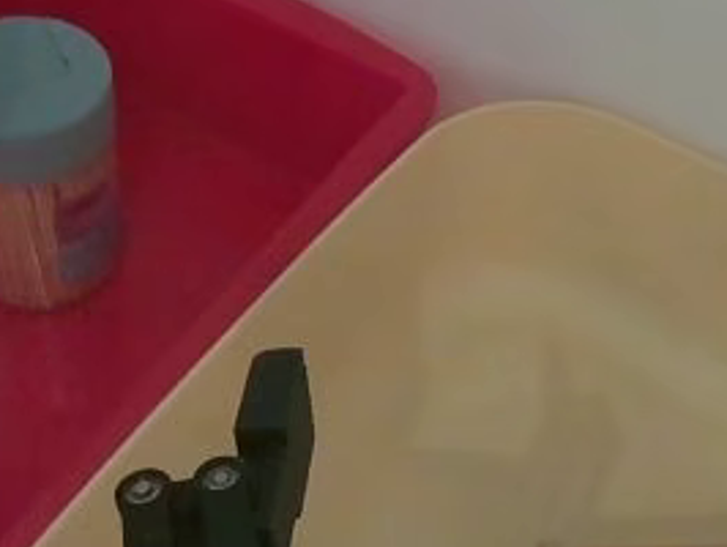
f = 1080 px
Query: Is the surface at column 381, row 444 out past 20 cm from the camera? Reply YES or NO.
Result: YES
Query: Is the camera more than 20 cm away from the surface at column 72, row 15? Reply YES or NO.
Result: YES
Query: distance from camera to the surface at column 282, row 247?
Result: Roughly 28.9 cm.
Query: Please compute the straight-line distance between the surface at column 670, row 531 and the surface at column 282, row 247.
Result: 14.6 cm
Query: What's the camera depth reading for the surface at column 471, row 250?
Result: The camera is 36.4 cm from the surface at column 471, row 250.
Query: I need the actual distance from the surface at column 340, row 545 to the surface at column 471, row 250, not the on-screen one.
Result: ~10.4 cm
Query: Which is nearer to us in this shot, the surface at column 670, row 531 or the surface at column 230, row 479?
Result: The closer one is the surface at column 230, row 479.
